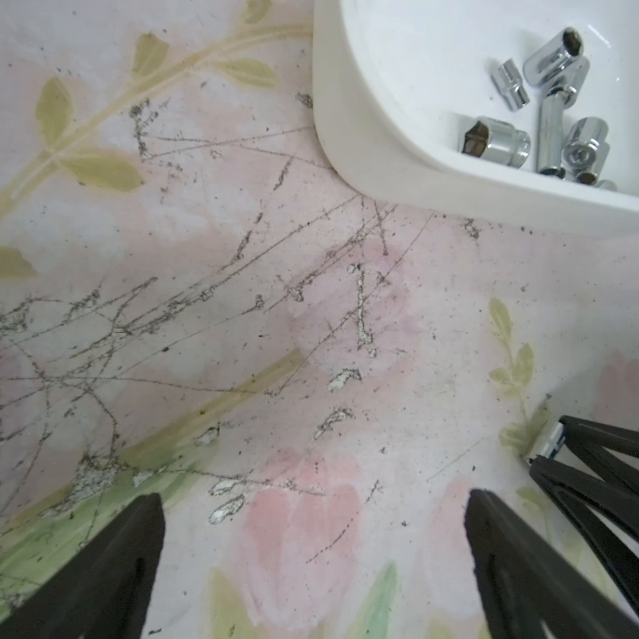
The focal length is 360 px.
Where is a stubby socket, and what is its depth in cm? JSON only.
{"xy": [493, 140], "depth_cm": 18.4}
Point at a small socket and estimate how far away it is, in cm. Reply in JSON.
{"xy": [507, 78], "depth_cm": 21.8}
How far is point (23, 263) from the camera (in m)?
0.137
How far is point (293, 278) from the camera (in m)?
0.171
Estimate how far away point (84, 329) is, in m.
0.142
